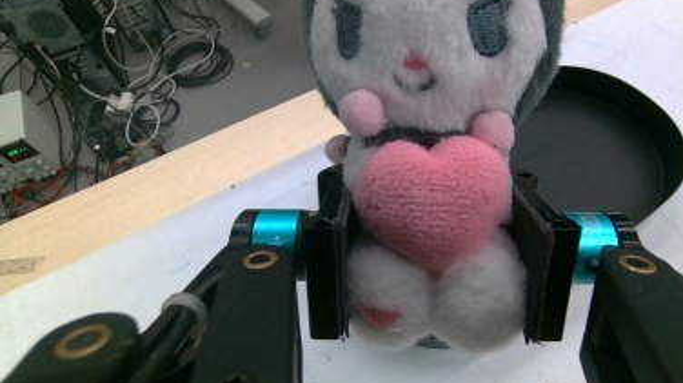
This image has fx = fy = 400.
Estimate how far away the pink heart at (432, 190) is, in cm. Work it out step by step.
Actual span ≈ 2.3 cm
Edge pixels: (378, 148), (489, 236)
Span in pixels = √((489 - 378)² + (236 - 148)²) = 142 px
Depth = focal length × actual span / span in pixels = 400 × 2.3 / 142 = 6.5 cm
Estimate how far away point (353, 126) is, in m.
0.066
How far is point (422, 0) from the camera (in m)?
0.059
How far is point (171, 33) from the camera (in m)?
1.428
